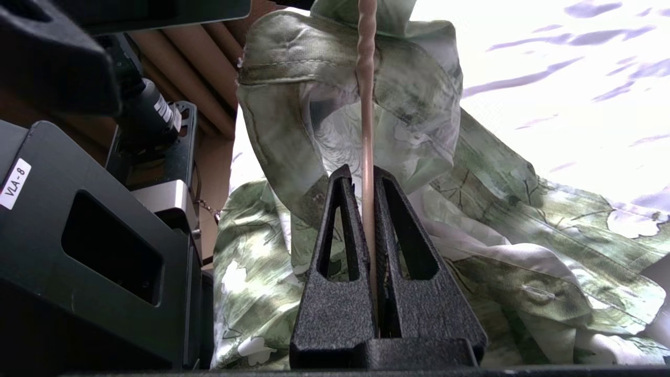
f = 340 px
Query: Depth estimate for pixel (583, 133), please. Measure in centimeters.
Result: approximately 30.9 cm
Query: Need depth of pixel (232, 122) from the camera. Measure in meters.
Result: approximately 1.707 m
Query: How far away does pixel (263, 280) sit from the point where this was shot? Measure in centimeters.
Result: approximately 35.3 cm
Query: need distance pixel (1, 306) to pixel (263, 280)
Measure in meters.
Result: approximately 0.197 m
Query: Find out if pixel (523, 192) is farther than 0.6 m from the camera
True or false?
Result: false
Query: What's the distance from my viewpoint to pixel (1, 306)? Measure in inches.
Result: approximately 8.7 in
